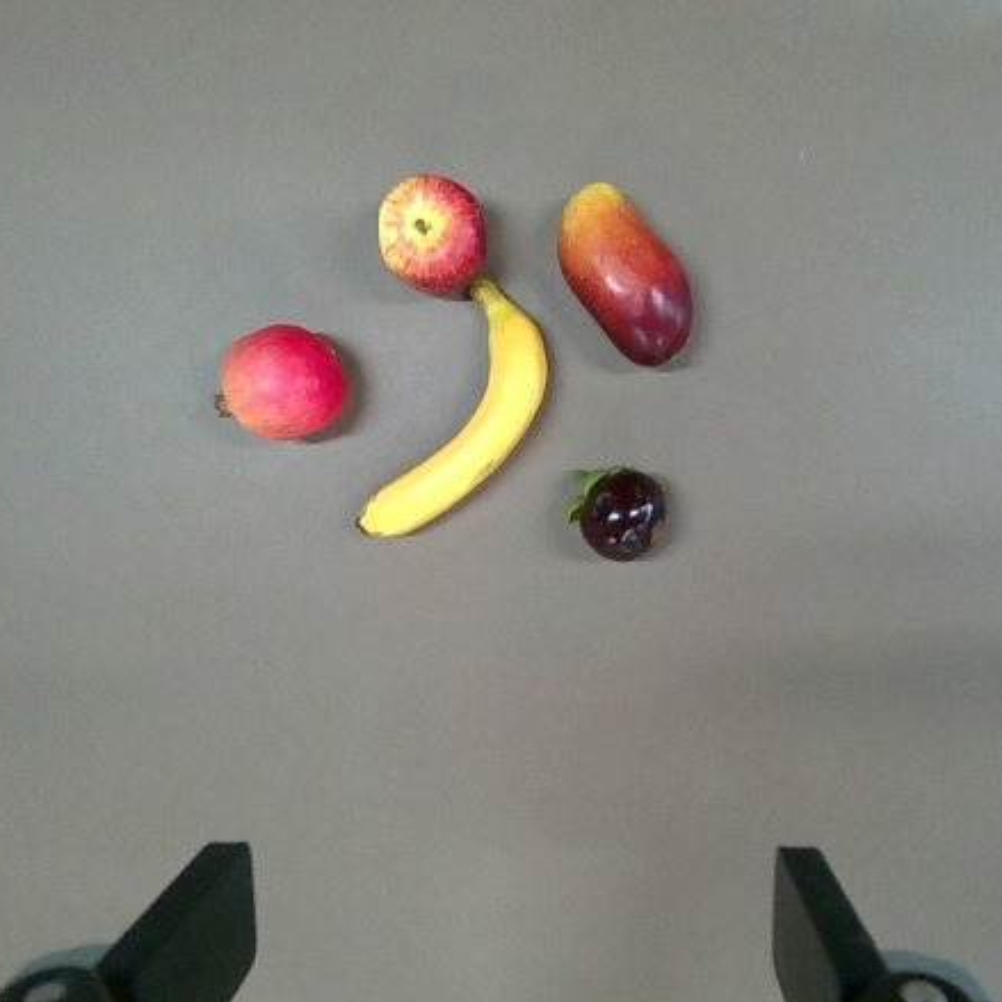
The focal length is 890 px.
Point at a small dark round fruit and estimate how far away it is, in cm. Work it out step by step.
Pixel: (621, 512)
Edges: (598, 555), (643, 475)
Size in pixels = sqrt((643 - 598)^2 + (555 - 475)^2) = 92 px
Physical size: about 6.0 cm
Depth = focal length * physical size / size in pixels = 890 * 6.0 / 92 = 58.0 cm
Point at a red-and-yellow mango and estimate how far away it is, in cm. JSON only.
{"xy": [626, 275], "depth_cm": 55.1}
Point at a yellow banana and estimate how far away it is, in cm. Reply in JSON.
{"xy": [473, 423], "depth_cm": 59.0}
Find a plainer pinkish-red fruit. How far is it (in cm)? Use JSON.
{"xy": [284, 382], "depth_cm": 56.1}
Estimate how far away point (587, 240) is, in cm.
55.4
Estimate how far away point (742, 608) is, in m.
0.629
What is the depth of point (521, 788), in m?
0.657
